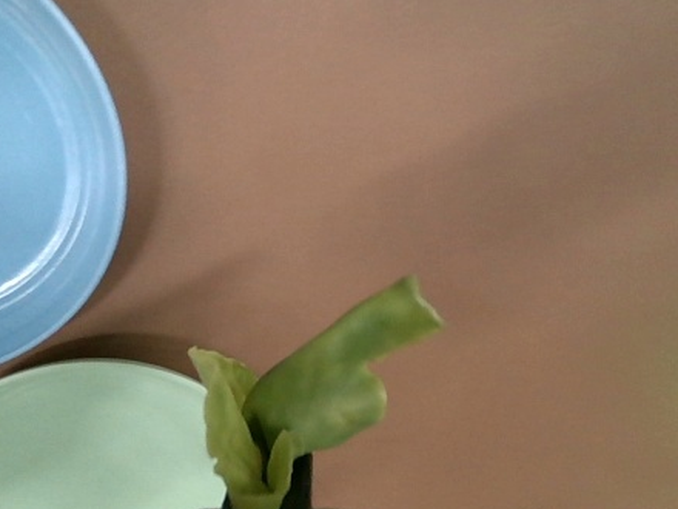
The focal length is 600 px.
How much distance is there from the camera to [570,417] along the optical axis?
0.394 metres

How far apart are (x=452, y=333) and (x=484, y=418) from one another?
2.70 inches

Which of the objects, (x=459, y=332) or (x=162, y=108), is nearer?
(x=162, y=108)

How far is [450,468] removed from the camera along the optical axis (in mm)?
385

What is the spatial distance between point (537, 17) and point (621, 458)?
11.91 inches

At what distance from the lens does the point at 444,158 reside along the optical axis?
31.1 centimetres

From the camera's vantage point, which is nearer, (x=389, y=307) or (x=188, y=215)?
(x=389, y=307)

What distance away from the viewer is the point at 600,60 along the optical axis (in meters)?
0.313

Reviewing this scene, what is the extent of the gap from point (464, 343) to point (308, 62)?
18.3 cm

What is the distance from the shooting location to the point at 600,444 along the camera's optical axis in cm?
40.9

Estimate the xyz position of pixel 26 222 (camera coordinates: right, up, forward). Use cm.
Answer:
(-14.2, 1.4, 26.4)

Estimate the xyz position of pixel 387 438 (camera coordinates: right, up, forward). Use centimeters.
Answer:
(2.9, -11.3, 36.5)

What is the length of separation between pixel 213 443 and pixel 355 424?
0.108 ft

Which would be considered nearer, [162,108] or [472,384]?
[162,108]

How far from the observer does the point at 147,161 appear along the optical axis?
276mm

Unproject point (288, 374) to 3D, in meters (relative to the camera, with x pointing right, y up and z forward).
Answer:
(-0.012, -0.028, 0.139)

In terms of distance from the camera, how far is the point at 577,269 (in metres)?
0.354

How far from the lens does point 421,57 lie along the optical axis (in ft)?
0.953

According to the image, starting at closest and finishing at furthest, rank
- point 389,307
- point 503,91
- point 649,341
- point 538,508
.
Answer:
point 389,307 < point 503,91 < point 649,341 < point 538,508

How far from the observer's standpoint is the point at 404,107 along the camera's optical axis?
0.973 feet

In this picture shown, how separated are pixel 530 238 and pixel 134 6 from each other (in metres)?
0.235

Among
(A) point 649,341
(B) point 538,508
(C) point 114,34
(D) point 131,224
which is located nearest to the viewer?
(C) point 114,34

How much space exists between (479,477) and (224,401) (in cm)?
30.5
